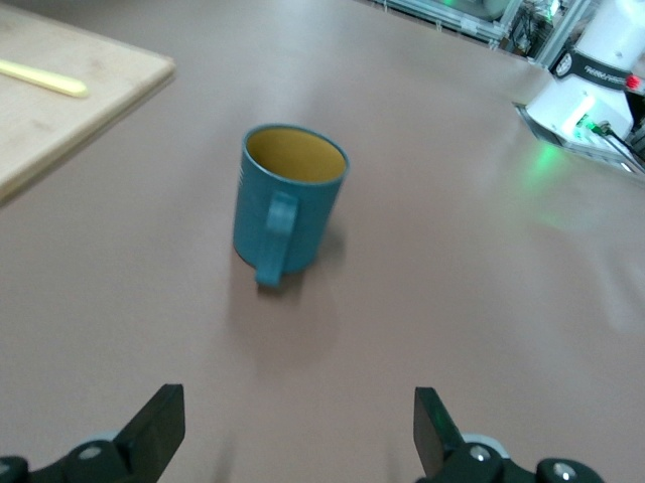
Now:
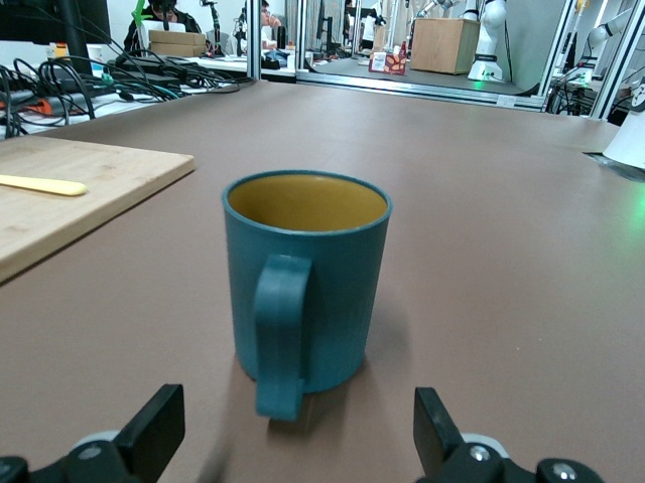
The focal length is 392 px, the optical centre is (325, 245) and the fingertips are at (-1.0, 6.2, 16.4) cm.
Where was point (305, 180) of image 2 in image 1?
[296, 134]
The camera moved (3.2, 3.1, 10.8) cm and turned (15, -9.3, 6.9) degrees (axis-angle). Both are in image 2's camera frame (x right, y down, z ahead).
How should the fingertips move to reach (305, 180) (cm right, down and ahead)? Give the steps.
Same point in image 1: (296, 134)
Lens distortion: small
Corrected for the turn = (296, 134) rotated by (-15, 9.3, -6.9) degrees = (353, 240)
Disparity in y = 240 − 180 = 60 px
Pixels from centre = 240 − 245 = -5 px
Depth = (focal length × move down − pixels from centre × move ahead) / disparity = (392 × 3.1 − (-5) × 10.8) / 60 = (1215.2 − (-54)) / 60 = 1269.2 / 60 = 21.2 cm
Right of the camera = (x − centre x) × depth / focal length = (305 − 325) × 21.2 / 392 = -1.1 cm
Down from the camera = (y − centre y) × depth / focal length = (180 − 245) × 21.2 / 392 = -3.5 cm
Offset = (right, down, depth) − fingertips = (-1.1, -3.5, 21.2) − (-1.0, 6.2, 16.4) = (-0.1, -9.7, 4.8) cm
Between the fingers? no
